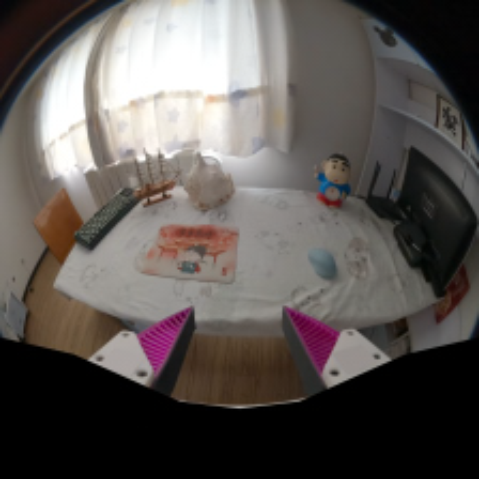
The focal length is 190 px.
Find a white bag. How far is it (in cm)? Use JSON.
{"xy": [208, 182], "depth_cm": 62.0}
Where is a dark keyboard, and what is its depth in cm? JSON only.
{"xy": [103, 219], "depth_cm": 56.7}
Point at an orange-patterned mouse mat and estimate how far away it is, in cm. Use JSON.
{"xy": [193, 253], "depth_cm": 51.8}
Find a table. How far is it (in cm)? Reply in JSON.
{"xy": [257, 289], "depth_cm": 44.0}
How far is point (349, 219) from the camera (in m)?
0.646
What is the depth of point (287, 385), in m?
0.798
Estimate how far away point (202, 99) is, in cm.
65.3
